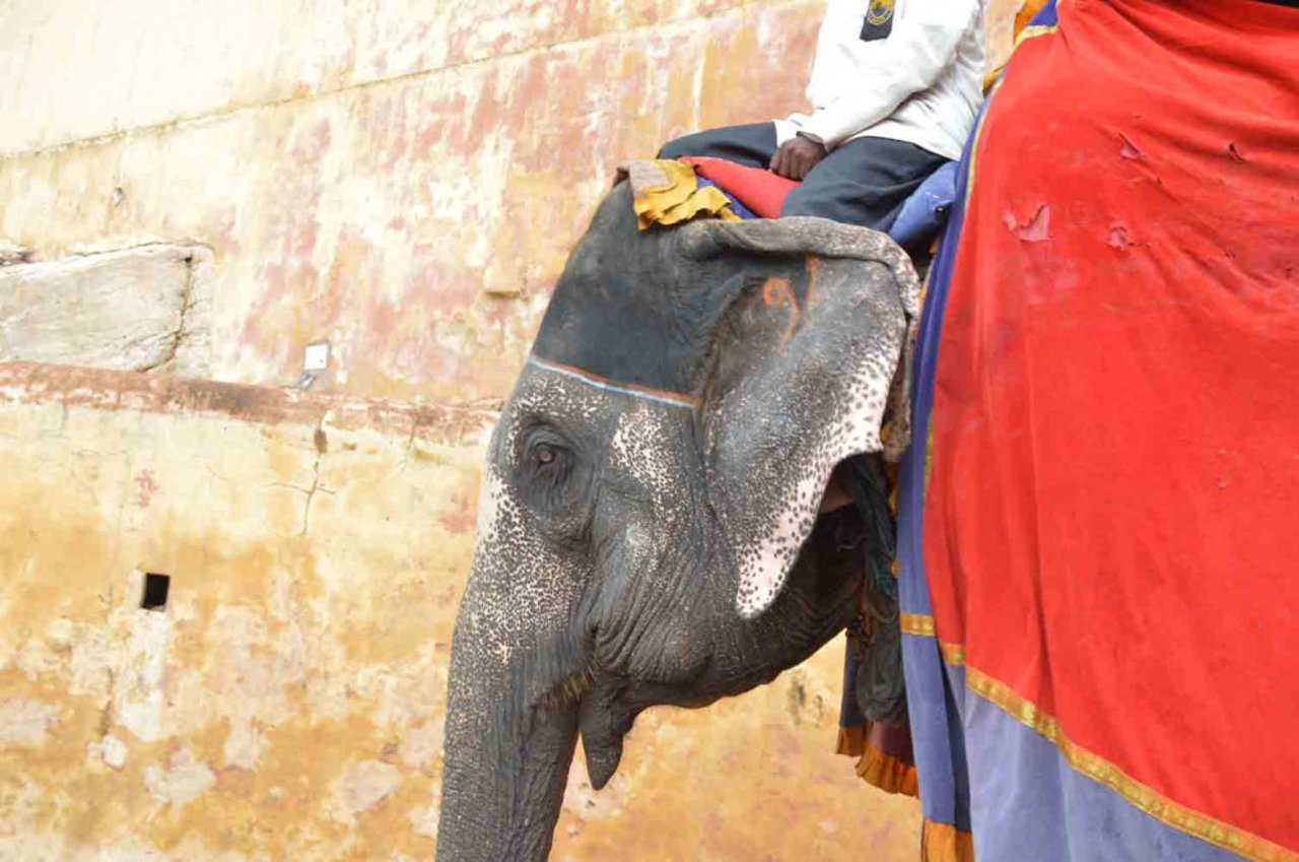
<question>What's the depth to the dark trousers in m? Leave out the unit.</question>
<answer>4.07</answer>
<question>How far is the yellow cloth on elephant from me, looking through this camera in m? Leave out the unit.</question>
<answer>4.03</answer>
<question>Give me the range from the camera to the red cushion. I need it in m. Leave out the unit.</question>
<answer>4.14</answer>
